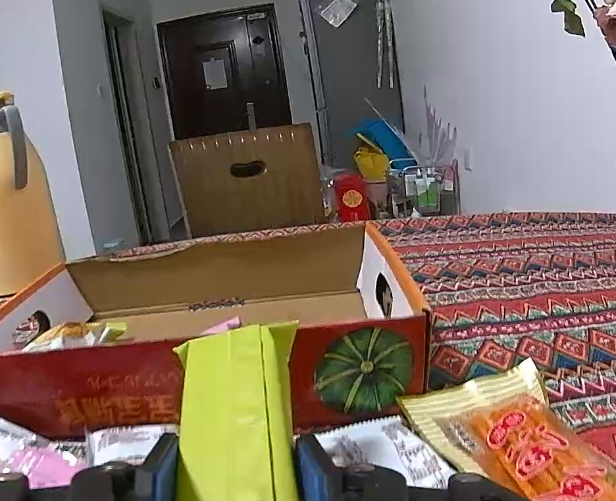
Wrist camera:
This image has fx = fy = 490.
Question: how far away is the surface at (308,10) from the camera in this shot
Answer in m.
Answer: 2.952m

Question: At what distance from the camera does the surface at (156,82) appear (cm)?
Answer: 457.5cm

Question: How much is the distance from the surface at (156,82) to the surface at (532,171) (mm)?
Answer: 4119mm

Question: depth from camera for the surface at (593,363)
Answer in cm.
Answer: 32.8cm

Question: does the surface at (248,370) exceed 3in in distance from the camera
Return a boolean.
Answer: True

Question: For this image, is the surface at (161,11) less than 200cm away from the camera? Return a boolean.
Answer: False

